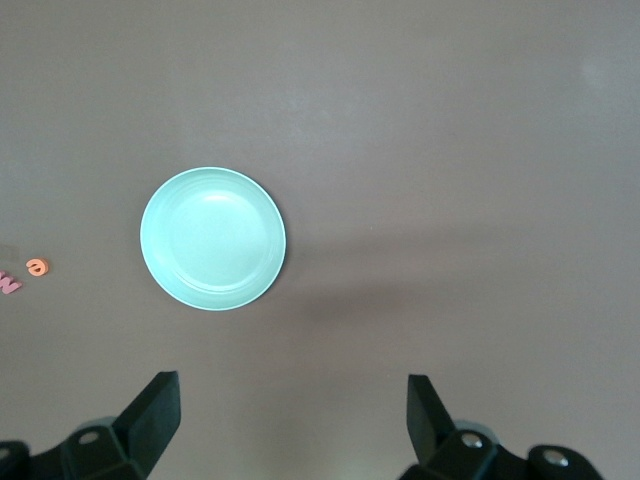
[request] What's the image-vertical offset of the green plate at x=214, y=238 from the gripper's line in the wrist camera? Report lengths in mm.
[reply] up 19
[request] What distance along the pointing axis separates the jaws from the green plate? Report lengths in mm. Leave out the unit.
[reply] 389
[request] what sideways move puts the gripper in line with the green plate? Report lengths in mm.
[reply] left 138
